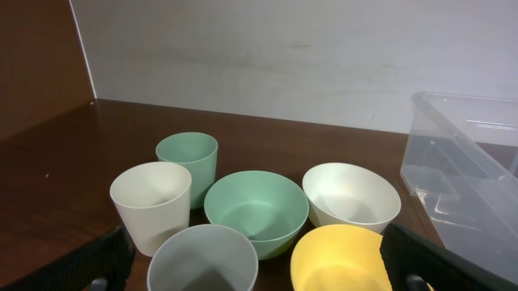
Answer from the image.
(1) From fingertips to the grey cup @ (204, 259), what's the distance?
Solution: 0.154m.
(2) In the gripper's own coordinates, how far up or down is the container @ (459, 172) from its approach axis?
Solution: Down by 0.078m.
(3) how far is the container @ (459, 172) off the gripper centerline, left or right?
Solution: Right by 0.217m.
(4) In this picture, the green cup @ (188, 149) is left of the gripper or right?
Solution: Left.
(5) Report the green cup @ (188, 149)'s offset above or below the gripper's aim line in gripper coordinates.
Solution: Down by 0.095m.
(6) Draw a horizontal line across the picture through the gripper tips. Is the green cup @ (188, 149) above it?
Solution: Yes.
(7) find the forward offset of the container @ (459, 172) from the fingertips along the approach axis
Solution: 0.172m.
